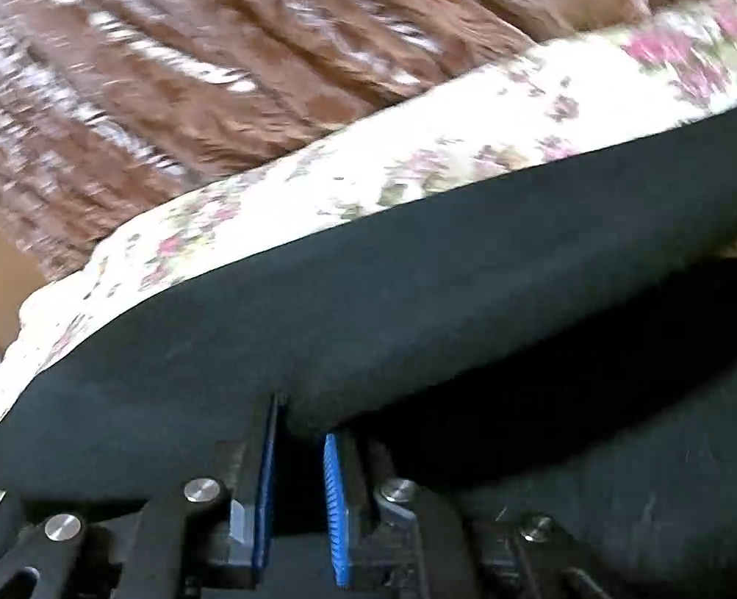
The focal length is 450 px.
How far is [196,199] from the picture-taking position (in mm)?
630

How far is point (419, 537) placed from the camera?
0.226 feet

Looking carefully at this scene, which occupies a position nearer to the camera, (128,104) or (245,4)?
(245,4)

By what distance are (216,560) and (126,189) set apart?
0.727 meters

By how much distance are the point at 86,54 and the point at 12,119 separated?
20.4 centimetres

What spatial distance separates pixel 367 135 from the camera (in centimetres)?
44.6

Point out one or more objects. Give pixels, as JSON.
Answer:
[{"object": "pants", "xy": [456, 298]}]

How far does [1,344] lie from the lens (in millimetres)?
1297

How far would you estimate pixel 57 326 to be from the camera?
2.085 feet

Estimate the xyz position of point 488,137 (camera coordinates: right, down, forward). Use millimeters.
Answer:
(93, -119, 318)

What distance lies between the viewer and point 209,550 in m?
0.066

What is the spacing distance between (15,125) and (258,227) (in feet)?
1.638

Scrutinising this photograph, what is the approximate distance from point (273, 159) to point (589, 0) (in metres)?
0.457

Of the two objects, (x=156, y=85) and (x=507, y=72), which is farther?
(x=156, y=85)

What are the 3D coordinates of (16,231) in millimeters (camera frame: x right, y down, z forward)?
(-721, -135, 720)

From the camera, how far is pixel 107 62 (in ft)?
1.480

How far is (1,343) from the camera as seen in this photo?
1.295 m

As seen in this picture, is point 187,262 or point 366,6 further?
point 187,262
